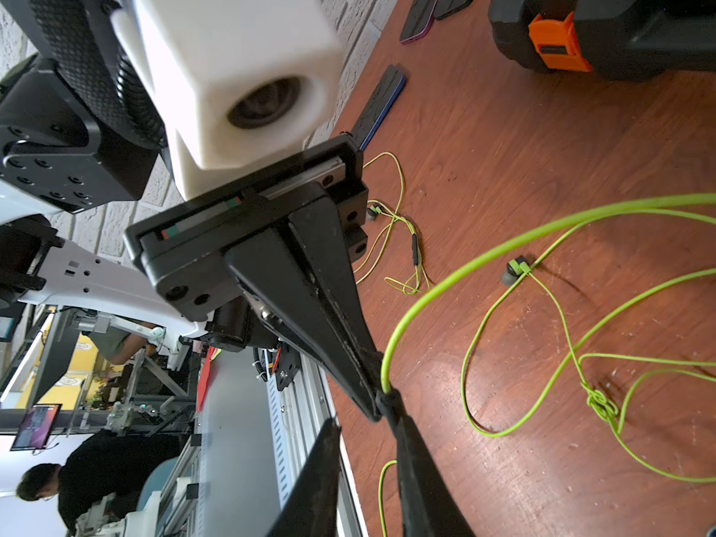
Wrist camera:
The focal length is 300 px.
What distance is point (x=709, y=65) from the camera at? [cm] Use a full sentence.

The camera is separated from point (x=709, y=65) by 15.0 centimetres.

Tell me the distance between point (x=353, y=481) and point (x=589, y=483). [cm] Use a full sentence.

As the crow flies, point (x=353, y=481) to point (x=589, y=483) is 23.9 centimetres.

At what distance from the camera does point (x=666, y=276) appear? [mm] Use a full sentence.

Point (x=666, y=276) has a depth from the camera of 169 millimetres.

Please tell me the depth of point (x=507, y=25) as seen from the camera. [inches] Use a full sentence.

Seen from the camera, point (x=507, y=25) lies at a depth of 9.1 inches.

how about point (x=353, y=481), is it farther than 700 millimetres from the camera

no

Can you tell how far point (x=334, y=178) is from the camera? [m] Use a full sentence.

Point (x=334, y=178) is at a depth of 0.153 metres.

